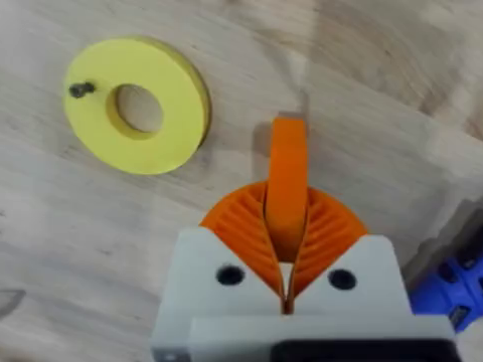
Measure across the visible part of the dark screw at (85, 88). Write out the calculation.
True size ≈ 1.5 cm
Edges: (70, 92), (95, 86)
Size in the image = √((95 − 70)² + (92 − 86)²) = 26 px
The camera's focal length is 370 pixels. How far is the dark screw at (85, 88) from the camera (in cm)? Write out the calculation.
Distance from the camera = focal length × true size ÷ size in the image = 370 × 1.5 ÷ 26 = 21.3 cm
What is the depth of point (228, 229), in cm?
16.8
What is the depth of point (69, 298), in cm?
33.6
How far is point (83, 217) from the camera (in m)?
0.29
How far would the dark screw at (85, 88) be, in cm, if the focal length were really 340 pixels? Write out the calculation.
Distance from the camera = focal length × true size ÷ size in the image = 340 × 1.5 ÷ 26 = 19.6 cm
